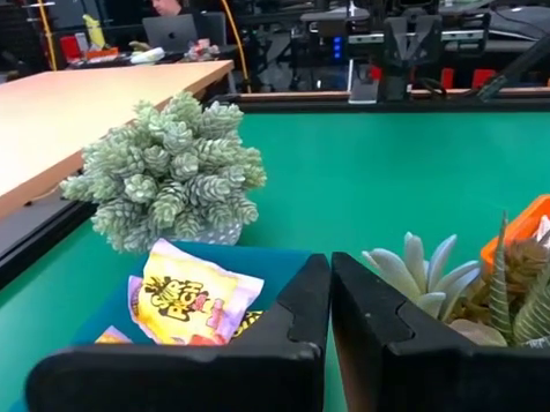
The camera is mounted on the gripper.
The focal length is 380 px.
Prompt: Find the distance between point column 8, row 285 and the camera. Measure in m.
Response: 0.347 meters

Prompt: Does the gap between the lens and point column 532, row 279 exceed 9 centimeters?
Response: yes

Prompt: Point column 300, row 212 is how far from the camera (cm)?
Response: 41.3 centimeters

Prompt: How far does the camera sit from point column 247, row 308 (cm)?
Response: 24.7 centimeters

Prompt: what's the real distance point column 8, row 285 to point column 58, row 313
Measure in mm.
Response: 80 millimeters

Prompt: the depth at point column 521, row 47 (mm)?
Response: 843 millimeters

